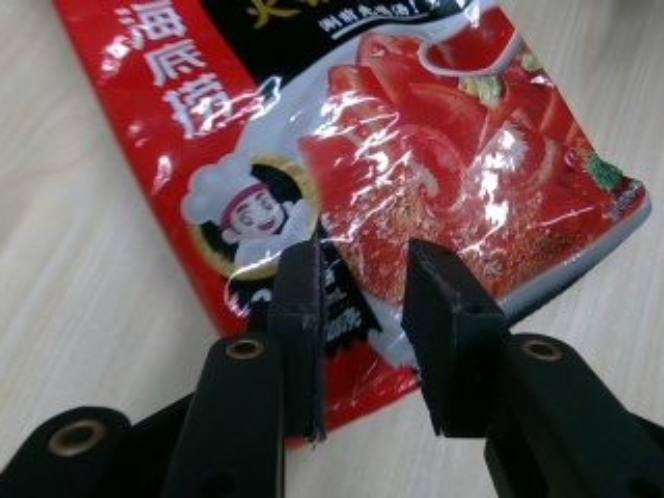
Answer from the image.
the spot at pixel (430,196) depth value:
5in
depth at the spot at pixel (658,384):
6in
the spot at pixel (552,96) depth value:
6in
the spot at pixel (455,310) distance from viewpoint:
3in
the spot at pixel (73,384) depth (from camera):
6in
